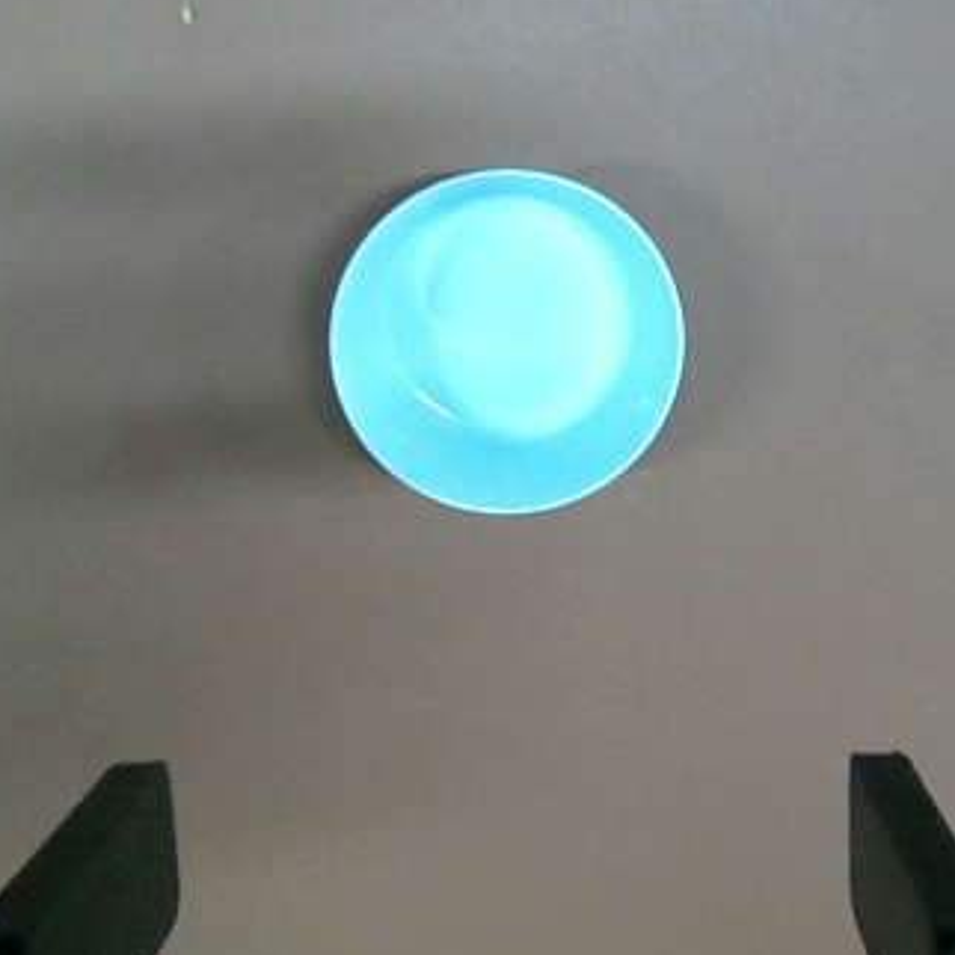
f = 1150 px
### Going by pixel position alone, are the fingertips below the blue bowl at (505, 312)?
yes

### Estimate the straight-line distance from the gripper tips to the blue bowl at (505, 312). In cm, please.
27.2 cm

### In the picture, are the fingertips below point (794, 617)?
yes

